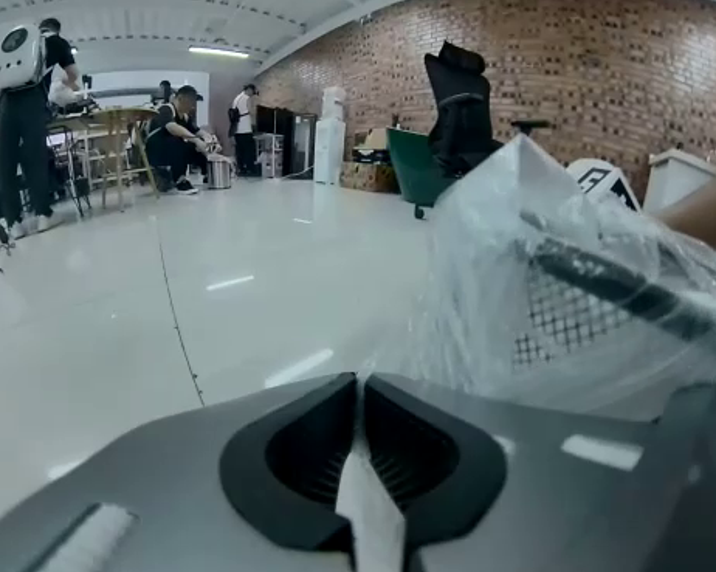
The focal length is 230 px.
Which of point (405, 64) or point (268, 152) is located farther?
point (268, 152)

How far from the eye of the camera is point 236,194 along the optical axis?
178.9 centimetres

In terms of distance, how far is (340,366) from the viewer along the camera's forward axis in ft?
1.152

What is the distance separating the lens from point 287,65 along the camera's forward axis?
128.08 inches

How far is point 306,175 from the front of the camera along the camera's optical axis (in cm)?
334.5

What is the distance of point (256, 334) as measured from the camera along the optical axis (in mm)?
393

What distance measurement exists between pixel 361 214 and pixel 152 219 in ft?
3.912

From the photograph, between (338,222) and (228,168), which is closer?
(338,222)

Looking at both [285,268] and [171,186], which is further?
[171,186]

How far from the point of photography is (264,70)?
3.767 metres

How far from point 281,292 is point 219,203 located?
50.21 inches

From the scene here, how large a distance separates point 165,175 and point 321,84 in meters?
2.699

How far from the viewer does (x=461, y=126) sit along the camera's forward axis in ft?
2.995

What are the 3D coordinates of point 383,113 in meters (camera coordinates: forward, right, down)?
(2.389, 0.313, -2.076)

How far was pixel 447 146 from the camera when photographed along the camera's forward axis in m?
0.950

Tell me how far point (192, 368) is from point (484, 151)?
116.3 cm

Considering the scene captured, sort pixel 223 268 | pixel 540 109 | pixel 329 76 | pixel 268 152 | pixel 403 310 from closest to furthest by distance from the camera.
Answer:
pixel 403 310 → pixel 223 268 → pixel 540 109 → pixel 329 76 → pixel 268 152

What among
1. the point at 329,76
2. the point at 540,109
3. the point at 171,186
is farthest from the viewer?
the point at 329,76

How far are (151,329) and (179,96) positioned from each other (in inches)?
104.85

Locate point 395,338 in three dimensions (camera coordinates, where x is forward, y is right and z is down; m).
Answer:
(0.414, 0.068, 0.095)

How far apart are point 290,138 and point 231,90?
300.1 centimetres

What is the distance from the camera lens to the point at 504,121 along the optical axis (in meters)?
1.602

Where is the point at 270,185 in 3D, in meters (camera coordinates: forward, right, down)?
(2.497, -1.034, -1.172)
